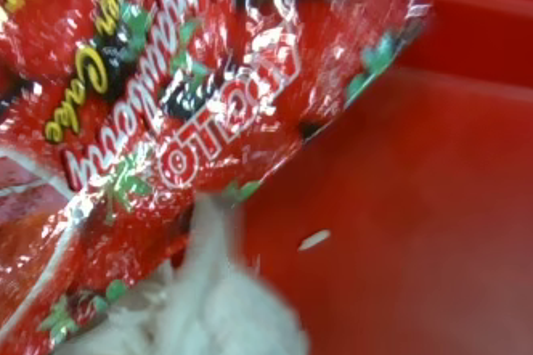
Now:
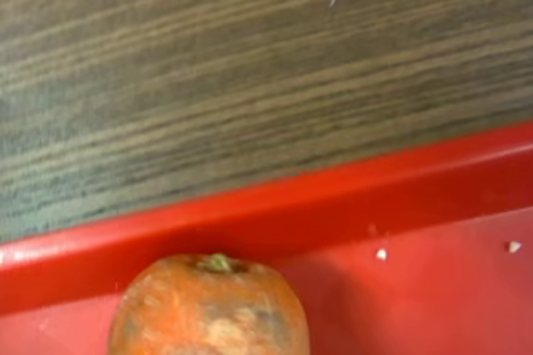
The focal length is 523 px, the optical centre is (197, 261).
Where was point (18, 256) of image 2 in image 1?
out of view
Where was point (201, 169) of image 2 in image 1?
out of view
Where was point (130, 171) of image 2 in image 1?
out of view
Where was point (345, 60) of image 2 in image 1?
out of view
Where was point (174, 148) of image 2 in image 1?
out of view
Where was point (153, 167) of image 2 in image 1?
out of view
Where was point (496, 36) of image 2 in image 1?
out of view
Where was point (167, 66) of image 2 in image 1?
out of view
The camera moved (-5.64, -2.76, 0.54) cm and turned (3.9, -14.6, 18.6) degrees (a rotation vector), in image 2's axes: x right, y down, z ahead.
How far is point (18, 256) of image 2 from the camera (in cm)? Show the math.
In image 1: out of view, so can't triangulate
Estimated depth ≈ 10.1 cm
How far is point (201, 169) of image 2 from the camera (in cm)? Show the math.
In image 1: out of view, so can't triangulate
Estimated depth ≈ 11.4 cm
